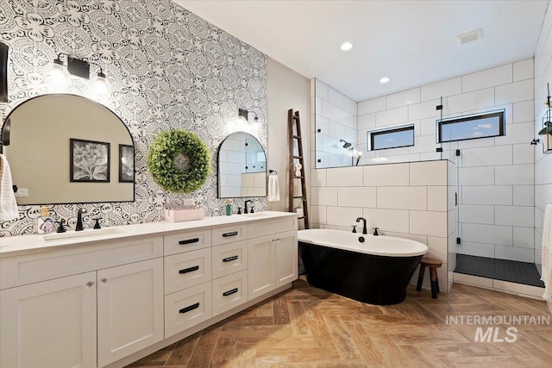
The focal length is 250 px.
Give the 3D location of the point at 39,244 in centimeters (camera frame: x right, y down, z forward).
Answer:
(-129, 33, 139)

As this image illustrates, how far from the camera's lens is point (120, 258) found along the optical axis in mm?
1612

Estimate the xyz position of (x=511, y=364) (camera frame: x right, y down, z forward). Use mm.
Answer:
(1576, 1210, 1703)

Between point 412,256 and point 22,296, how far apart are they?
9.12 ft

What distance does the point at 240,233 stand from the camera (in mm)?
2332

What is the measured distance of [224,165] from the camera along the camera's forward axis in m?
2.83

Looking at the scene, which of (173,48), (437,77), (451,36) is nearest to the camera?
(173,48)

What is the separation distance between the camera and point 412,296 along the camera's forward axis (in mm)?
2740

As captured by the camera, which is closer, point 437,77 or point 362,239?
point 362,239

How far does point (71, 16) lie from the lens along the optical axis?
1835mm

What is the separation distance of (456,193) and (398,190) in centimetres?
136

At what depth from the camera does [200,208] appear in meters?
2.56

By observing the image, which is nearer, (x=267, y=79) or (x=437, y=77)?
(x=267, y=79)

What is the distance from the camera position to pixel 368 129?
474cm

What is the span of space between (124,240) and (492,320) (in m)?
3.07

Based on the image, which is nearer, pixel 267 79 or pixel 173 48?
pixel 173 48

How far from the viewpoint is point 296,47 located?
312 cm

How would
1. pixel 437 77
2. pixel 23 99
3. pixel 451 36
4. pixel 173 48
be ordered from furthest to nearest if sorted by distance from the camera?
pixel 437 77
pixel 451 36
pixel 173 48
pixel 23 99

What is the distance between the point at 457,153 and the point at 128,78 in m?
4.37

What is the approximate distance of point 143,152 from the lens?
86.7 inches

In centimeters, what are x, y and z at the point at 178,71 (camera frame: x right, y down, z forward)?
(-93, -108, 244)

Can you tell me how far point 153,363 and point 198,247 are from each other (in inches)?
31.6

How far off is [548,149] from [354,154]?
2.18m
